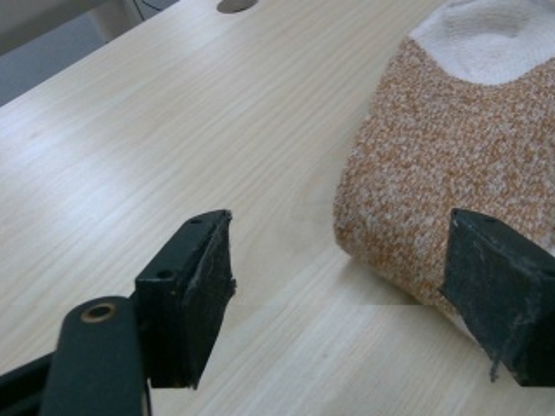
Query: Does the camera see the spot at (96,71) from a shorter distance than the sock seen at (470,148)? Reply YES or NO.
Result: NO.
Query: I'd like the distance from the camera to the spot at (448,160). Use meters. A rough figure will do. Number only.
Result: 0.16
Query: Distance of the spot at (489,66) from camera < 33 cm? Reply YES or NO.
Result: YES.
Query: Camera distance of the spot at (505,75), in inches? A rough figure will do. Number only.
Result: 7
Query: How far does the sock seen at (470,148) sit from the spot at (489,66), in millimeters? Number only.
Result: 57
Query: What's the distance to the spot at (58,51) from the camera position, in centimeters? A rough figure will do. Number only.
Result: 133
